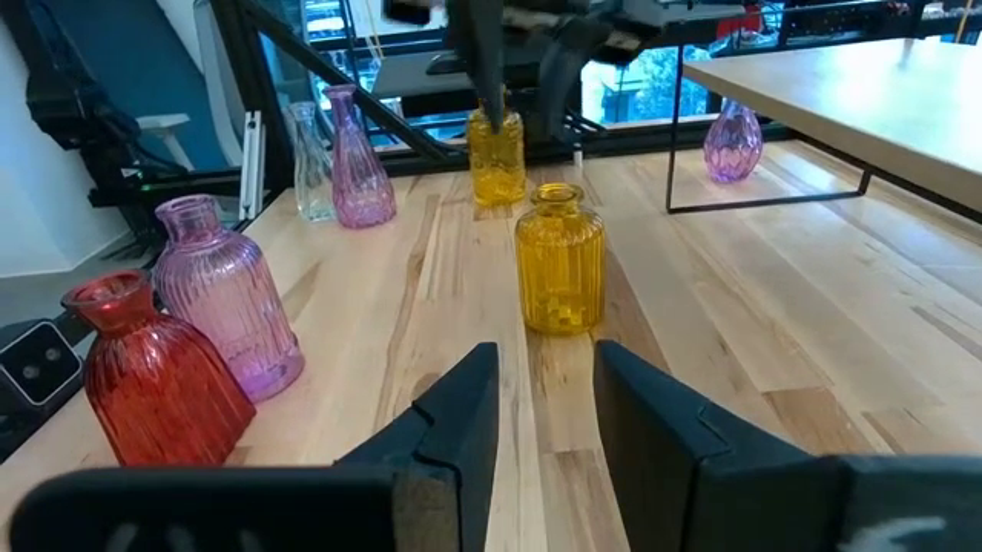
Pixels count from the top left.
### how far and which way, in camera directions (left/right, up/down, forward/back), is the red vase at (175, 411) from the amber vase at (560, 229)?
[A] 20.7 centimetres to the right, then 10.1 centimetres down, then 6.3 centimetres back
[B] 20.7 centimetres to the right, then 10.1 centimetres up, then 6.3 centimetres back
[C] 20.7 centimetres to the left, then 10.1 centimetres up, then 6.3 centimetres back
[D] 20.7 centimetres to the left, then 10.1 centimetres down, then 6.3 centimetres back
[D]

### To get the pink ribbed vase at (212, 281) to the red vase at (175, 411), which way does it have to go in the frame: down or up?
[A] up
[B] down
[B]

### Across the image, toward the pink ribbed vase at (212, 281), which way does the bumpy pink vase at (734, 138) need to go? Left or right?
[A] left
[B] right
[A]

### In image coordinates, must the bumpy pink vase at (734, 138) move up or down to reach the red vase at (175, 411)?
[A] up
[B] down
[B]

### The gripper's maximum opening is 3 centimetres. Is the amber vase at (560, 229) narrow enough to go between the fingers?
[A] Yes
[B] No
[B]

